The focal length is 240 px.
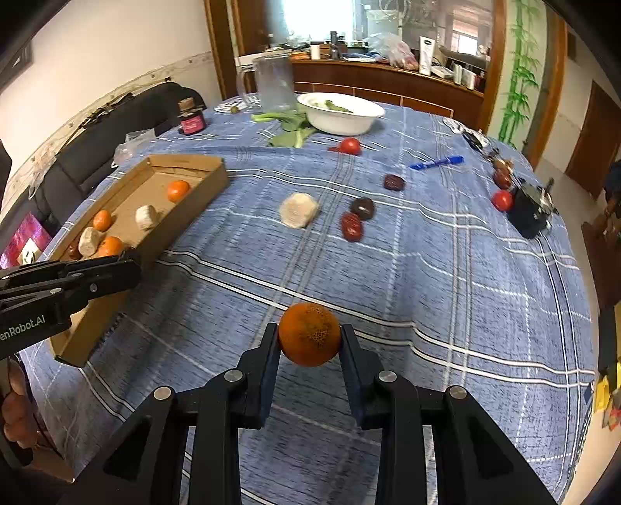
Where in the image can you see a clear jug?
(273, 83)

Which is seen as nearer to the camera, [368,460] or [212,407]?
[212,407]

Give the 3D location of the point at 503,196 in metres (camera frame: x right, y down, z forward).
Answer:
(0.268, -0.098, 0.231)

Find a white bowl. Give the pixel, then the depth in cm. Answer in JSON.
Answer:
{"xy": [341, 116], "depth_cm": 31.5}

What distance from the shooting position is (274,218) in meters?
0.24

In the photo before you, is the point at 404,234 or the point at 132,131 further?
the point at 132,131

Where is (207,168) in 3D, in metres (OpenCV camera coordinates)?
(-0.137, -0.137, 0.288)

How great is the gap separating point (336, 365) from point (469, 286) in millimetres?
144

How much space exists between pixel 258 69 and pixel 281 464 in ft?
1.94

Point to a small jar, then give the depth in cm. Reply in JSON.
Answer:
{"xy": [192, 116], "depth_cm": 41.5}

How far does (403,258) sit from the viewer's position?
0.21 metres

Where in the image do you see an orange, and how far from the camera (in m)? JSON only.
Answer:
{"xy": [309, 334], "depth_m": 0.105}

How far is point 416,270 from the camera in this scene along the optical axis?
7.80 inches

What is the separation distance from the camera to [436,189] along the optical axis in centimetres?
26.3

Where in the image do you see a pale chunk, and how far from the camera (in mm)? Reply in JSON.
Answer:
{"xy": [299, 209], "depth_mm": 223}

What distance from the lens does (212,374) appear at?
15.6cm

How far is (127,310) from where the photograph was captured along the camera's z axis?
18.9 cm

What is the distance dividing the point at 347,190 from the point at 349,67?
0.82 m

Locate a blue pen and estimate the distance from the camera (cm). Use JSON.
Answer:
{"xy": [436, 162], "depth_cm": 30.4}

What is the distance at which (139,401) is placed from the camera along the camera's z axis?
0.452 ft

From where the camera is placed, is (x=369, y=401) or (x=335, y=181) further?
(x=335, y=181)

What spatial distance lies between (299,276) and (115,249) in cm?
21.6

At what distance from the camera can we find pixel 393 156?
1.022 feet
